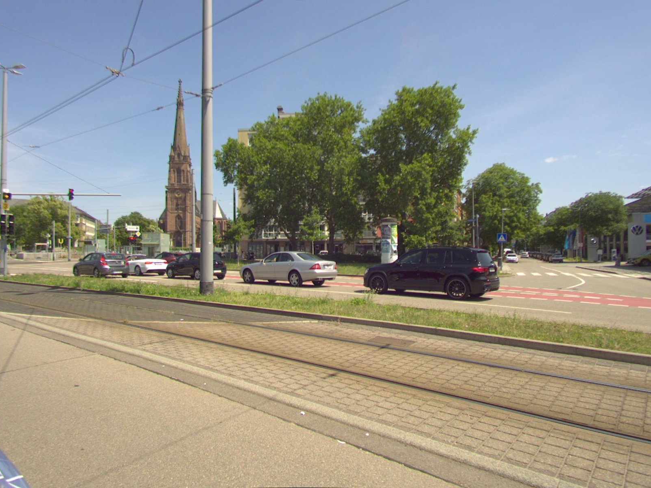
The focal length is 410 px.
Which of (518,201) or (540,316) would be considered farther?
(518,201)

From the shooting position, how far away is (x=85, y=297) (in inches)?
517

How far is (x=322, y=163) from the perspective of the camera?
158ft

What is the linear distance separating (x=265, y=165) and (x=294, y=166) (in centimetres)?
526

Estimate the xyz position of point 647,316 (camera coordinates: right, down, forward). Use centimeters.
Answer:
(771, 171, 1020)

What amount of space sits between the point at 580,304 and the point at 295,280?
9.98m

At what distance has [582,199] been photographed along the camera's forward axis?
67471mm

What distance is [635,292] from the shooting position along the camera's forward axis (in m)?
17.8

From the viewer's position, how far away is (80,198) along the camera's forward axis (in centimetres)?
3000

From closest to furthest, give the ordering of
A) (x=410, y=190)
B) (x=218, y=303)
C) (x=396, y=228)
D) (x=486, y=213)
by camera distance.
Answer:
(x=218, y=303) < (x=396, y=228) < (x=410, y=190) < (x=486, y=213)

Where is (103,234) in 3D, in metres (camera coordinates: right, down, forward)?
(-38.98, -1.61, 69.34)

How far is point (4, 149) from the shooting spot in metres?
25.9

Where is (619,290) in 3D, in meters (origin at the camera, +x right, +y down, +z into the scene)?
(12.46, 1.94, 18.03)

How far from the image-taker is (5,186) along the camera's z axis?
25.9 metres

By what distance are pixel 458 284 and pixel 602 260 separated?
67.8 m

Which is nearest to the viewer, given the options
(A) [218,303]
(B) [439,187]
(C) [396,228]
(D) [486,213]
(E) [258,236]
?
(A) [218,303]

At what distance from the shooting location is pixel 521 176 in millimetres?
76374

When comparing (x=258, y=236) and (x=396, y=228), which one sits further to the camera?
(x=258, y=236)

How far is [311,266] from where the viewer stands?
1680cm

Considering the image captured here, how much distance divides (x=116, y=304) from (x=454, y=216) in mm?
38725

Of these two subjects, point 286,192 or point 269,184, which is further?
point 269,184

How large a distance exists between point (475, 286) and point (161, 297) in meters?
9.48

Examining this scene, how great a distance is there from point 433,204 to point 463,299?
15736mm
